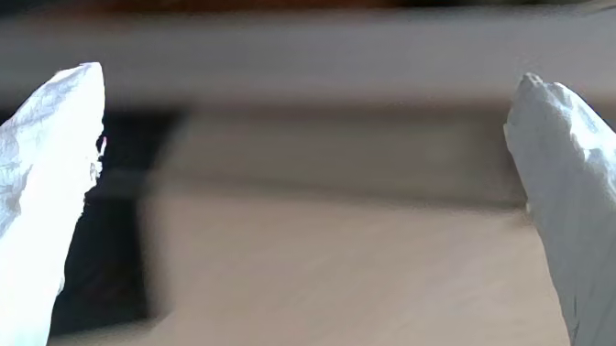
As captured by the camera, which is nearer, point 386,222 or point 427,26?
point 427,26

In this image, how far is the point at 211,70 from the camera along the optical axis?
0.237 metres

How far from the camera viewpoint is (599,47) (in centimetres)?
20.3

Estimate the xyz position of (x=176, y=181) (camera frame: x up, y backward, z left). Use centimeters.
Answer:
(-0.7, -54.3, 12.3)

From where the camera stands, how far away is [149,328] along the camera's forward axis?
52.3 centimetres

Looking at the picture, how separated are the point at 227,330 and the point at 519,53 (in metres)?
0.373

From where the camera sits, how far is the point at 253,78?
0.231 m

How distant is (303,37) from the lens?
229mm

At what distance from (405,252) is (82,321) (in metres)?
0.298

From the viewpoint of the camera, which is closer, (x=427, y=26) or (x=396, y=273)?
(x=427, y=26)

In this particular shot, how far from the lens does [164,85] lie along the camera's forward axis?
9.44 inches

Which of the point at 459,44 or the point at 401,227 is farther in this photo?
the point at 401,227

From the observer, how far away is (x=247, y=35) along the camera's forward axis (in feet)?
0.774

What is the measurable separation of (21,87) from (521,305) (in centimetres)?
37.7

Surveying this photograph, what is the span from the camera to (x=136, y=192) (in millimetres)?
549

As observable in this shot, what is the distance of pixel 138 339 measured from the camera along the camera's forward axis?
0.523 metres

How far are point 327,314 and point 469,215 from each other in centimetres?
13.8

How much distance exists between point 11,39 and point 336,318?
32.7cm

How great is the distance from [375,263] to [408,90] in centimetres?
29.4

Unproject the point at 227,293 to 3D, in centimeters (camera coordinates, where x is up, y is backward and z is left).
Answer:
(-10.2, -51.3, 7.0)

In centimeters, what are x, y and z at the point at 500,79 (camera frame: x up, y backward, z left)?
(3.3, -20.7, -6.6)
